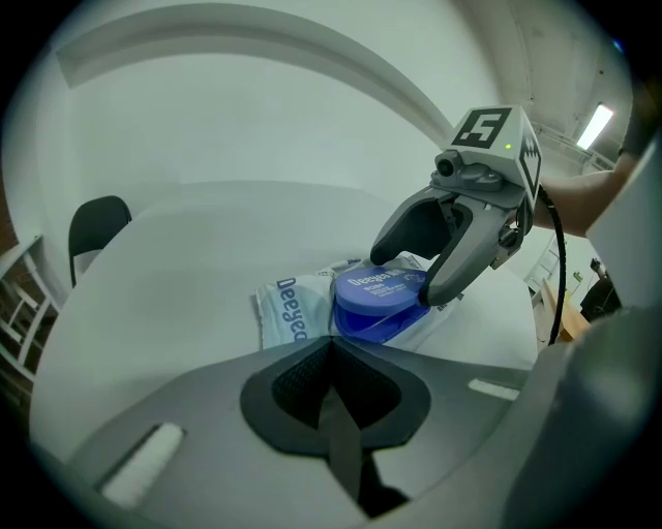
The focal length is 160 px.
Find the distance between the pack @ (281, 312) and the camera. 4.9 inches
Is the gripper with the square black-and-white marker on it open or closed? The gripper with the marker is open, with a gap between its jaws.
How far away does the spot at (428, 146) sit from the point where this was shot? 38.6 inches
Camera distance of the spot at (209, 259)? 6.7 inches
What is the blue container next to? The blue container is next to a pale plastic packet with blue lettering.
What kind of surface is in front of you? It is a smooth white tabletop.
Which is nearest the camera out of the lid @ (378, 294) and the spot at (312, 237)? the lid @ (378, 294)
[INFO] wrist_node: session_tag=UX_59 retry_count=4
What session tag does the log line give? The session tag in the log line is UX_59.
